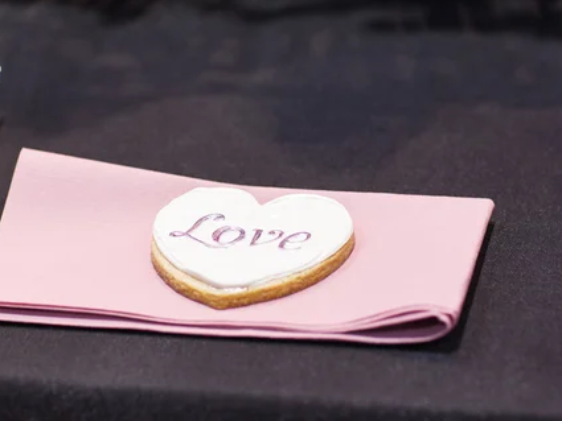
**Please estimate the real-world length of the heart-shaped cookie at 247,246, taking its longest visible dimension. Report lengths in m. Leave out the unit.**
0.077

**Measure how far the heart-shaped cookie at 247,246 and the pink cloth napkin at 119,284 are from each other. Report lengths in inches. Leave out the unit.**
2.0

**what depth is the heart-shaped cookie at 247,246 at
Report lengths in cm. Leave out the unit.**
61.1

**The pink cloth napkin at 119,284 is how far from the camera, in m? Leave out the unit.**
0.616

